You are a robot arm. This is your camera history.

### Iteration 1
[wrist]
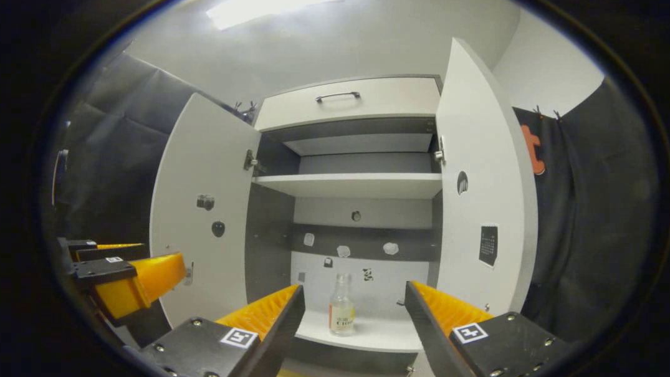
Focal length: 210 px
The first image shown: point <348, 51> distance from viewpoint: 120.0 centimeters

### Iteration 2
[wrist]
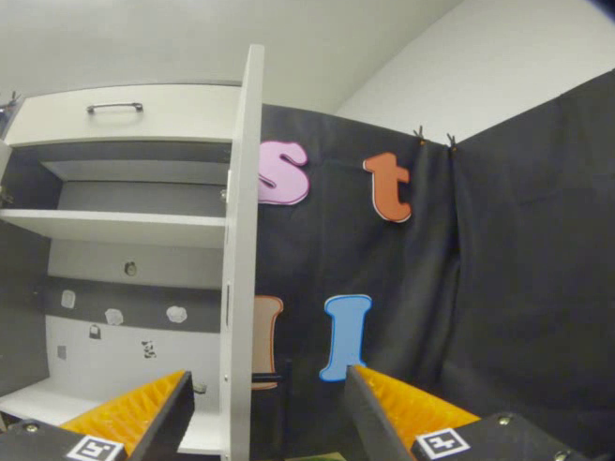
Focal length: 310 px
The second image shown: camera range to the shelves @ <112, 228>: 47.2 centimeters
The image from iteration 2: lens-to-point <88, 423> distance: 6.6 centimeters
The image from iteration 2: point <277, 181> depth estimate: 86.8 centimeters
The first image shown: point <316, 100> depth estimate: 50.2 centimeters
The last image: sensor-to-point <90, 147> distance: 44.3 centimeters
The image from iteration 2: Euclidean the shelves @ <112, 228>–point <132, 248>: 22.0 centimeters
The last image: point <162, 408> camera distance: 9.3 centimeters
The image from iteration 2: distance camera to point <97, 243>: 63.7 centimeters
